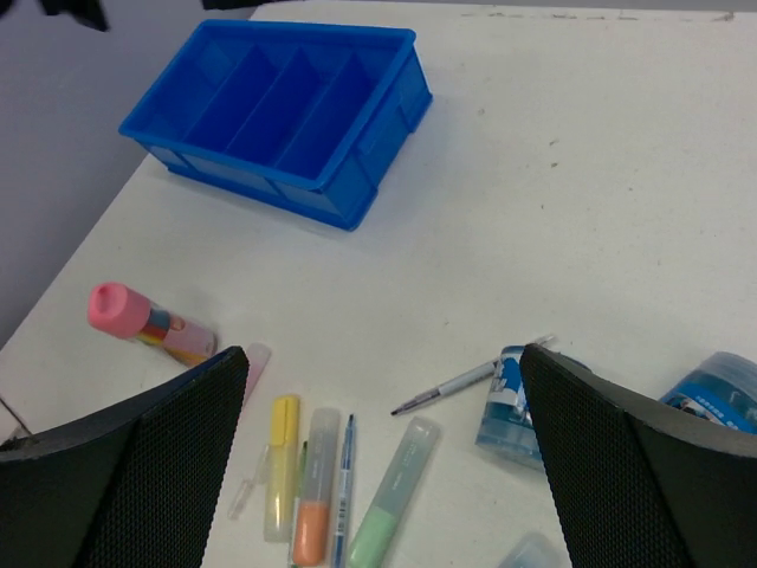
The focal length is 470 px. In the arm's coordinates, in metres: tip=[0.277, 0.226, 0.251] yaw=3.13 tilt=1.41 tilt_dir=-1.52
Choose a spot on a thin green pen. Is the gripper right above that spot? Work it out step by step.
Thin green pen: pixel (303, 454)
Where the gripper would land: (495, 458)
Gap right in the picture ≈ -0.165 m
Gap up in the picture ≈ 0.016 m
Picture right, in the arm's axes = (cos(yaw), sin(yaw)) = (cos(3.13), sin(3.13)) = (-1.000, 0.012)
Picture up, in the arm's axes = (-sin(yaw), cos(yaw)) = (-0.012, -1.000)
Move = gap right * picture right + gap up * picture up = -0.165 * (-1.000, 0.012) + 0.016 * (-0.012, -1.000) = (0.165, -0.018) m
Target = tip + move = (0.277, 0.226) + (0.165, -0.018) = (0.442, 0.208) m
Length of the move = sqrt(0.165^2 + (-0.018)^2) = 0.166 m
Lined up (within 0.02 m)? 0.166 >= 0.02, so no
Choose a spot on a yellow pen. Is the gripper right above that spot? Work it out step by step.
Yellow pen: pixel (285, 417)
Where the gripper would land: (495, 458)
Gap right in the picture ≈ -0.179 m
Gap up in the picture ≈ 0.047 m
Picture right, in the arm's axes = (cos(yaw), sin(yaw)) = (cos(3.13), sin(3.13)) = (-1.000, 0.012)
Picture up, in the arm's axes = (-sin(yaw), cos(yaw)) = (-0.012, -1.000)
Move = gap right * picture right + gap up * picture up = -0.179 * (-1.000, 0.012) + 0.047 * (-0.012, -1.000) = (0.178, -0.049) m
Target = tip + move = (0.277, 0.226) + (0.178, -0.049) = (0.455, 0.177) m
Length of the move = sqrt(0.178^2 + (-0.049)^2) = 0.185 m
Lined up (within 0.02 m)? 0.185 >= 0.02, so no
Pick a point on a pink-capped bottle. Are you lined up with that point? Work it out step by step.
Pink-capped bottle: pixel (120, 312)
Where the gripper would land: (495, 458)
Gap right in the picture ≈ -0.276 m
Gap up in the picture ≈ 0.114 m
Picture right, in the arm's axes = (cos(yaw), sin(yaw)) = (cos(3.13), sin(3.13)) = (-1.000, 0.012)
Picture up, in the arm's axes = (-sin(yaw), cos(yaw)) = (-0.012, -1.000)
Move = gap right * picture right + gap up * picture up = -0.276 * (-1.000, 0.012) + 0.114 * (-0.012, -1.000) = (0.275, -0.117) m
Target = tip + move = (0.277, 0.226) + (0.275, -0.117) = (0.552, 0.109) m
Length of the move = sqrt(0.275^2 + (-0.117)^2) = 0.299 m
Lined up (within 0.02 m)? 0.299 >= 0.02, so no
